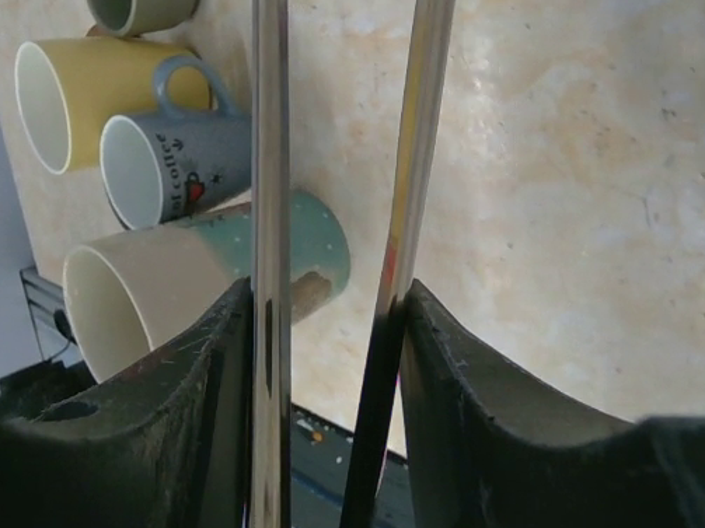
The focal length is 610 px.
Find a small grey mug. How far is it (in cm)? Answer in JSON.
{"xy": [175, 151], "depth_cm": 32.7}
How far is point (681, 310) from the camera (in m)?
0.242
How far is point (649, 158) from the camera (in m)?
0.235
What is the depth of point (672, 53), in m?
0.220
